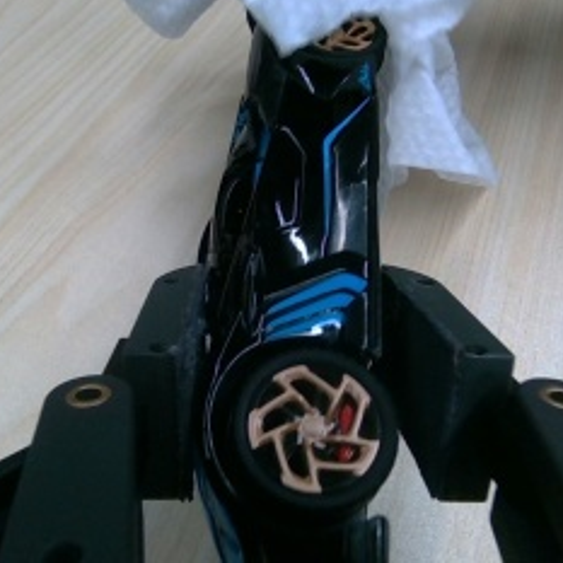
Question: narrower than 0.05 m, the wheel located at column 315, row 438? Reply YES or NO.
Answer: YES

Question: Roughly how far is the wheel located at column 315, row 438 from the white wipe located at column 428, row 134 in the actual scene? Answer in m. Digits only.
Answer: 0.098

